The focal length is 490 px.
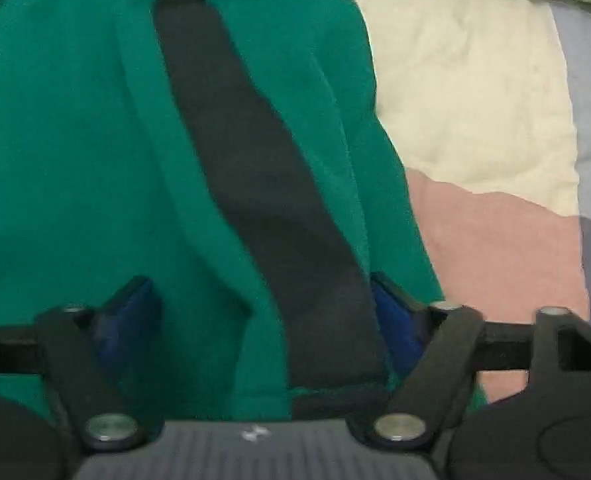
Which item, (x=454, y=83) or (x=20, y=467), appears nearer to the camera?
(x=20, y=467)

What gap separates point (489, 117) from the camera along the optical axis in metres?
0.25

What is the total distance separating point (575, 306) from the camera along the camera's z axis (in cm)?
18.8

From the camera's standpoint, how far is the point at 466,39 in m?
0.28

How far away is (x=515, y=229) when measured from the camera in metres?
0.21

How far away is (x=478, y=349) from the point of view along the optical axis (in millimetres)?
87

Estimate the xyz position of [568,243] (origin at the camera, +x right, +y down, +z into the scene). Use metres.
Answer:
(0.129, 0.006, 0.207)

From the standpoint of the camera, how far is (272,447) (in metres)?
0.06

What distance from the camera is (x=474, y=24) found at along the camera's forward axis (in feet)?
0.94

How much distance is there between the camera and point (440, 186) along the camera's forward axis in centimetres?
22.6

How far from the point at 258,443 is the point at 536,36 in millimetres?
324

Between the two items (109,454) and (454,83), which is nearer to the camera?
(109,454)

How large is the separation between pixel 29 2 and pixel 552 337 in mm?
354

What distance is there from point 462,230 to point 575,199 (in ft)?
0.24

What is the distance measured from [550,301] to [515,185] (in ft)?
0.22

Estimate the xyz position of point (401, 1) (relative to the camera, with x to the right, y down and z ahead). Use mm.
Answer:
(74, -156, 292)

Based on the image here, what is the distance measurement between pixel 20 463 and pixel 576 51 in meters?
0.36

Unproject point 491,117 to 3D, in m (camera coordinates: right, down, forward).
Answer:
(0.110, -0.065, 0.251)

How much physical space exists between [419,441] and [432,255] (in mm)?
153

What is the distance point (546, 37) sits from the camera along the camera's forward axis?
28.2 centimetres
